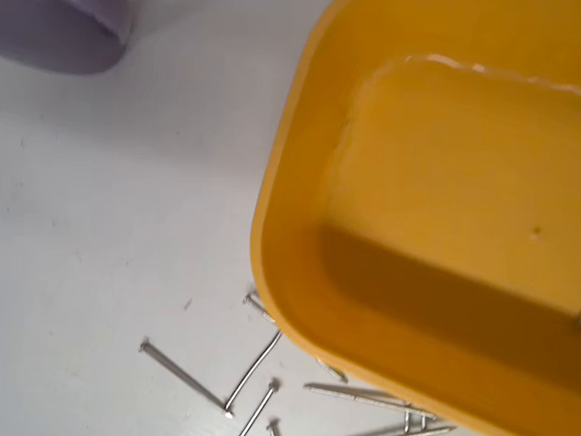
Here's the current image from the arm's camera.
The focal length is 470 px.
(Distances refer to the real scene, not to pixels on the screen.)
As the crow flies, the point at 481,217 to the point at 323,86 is 10.1 cm.
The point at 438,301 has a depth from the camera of 24.8 cm.
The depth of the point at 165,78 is 30.3 cm.
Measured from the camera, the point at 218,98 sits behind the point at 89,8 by 5.1 cm.
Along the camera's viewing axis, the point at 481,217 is 24.6 cm out.
